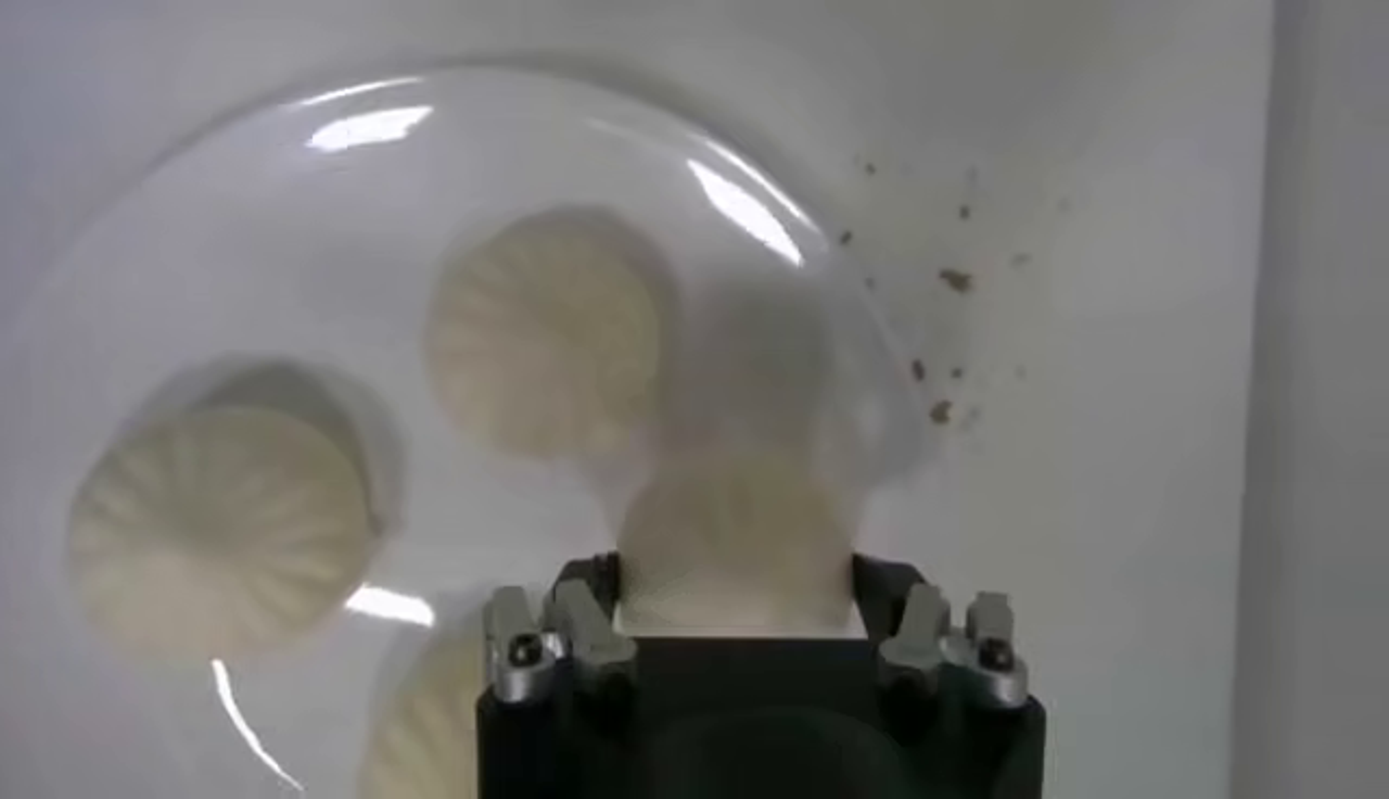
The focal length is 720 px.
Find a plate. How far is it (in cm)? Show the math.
Location: (239, 292)
Edges: (215, 133), (477, 608)
Size in the image = sqrt((477 - 215)^2 + (608 - 133)^2) = 542 px
True size: about 17.8 cm
Distance from the camera = focal length * true size / size in the image = 720 * 17.8 / 542 = 23.6 cm
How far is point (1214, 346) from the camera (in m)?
0.322
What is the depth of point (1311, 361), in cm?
32.8
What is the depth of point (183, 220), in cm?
22.8
